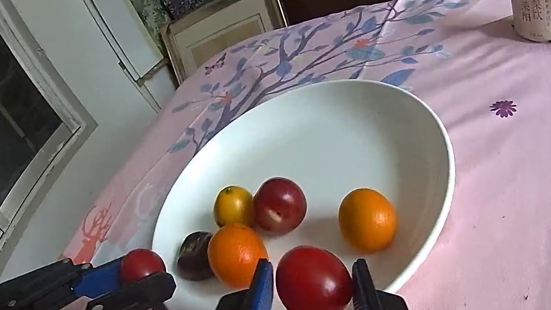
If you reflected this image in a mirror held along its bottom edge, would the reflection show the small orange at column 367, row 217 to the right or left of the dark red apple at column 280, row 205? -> right
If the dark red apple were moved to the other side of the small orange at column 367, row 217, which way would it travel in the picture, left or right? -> right
